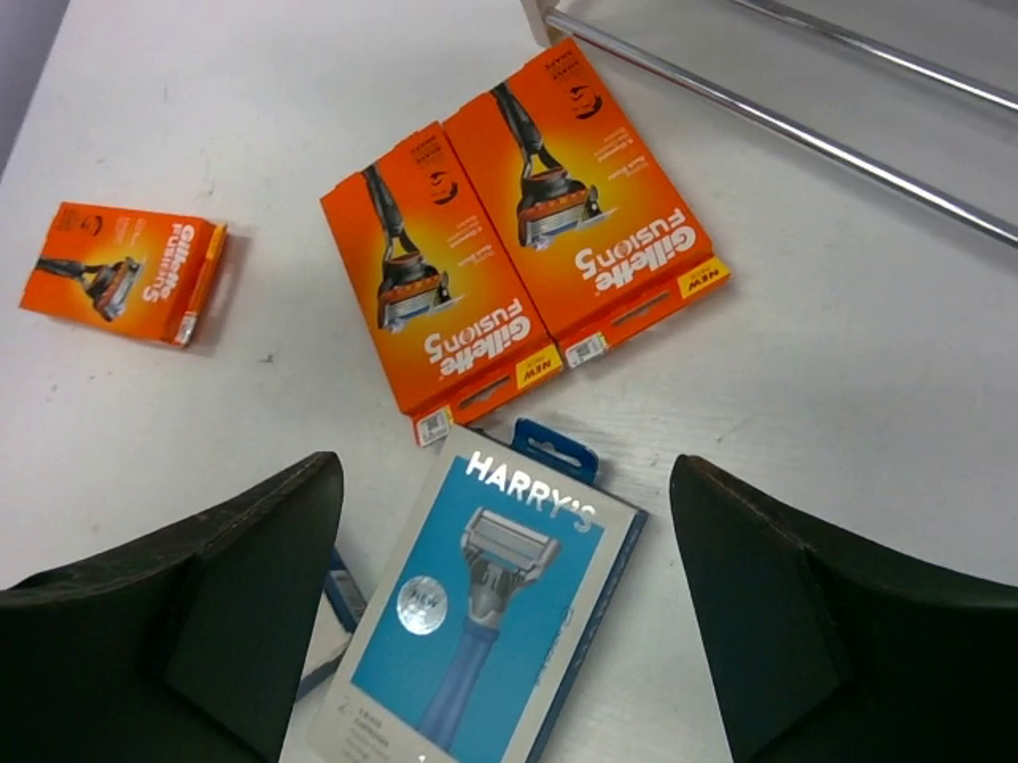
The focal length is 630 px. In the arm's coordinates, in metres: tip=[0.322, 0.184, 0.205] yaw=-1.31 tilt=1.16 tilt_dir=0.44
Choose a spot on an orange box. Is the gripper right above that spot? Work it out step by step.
Orange box: pixel (610, 250)
Going straight down, the gripper lands at: (631, 502)
Offset right in the picture ≈ -0.007 m
Offset up in the picture ≈ 0.140 m
Picture right, in the arm's axes = (cos(yaw), sin(yaw)) = (cos(-1.31), sin(-1.31)) = (0.258, -0.966)
Picture up, in the arm's axes = (-sin(yaw), cos(yaw)) = (0.966, 0.258)
Move = offset right · picture right + offset up · picture up = -0.007 · (0.258, -0.966) + 0.140 · (0.966, 0.258) = (0.133, 0.043) m
New position = tip + move = (0.322, 0.184) + (0.133, 0.043) = (0.455, 0.227) m
Length of the move = √(0.133² + 0.043²) = 0.140 m
Lined up (within 0.02 m)? 0.140 ≥ 0.02, so no
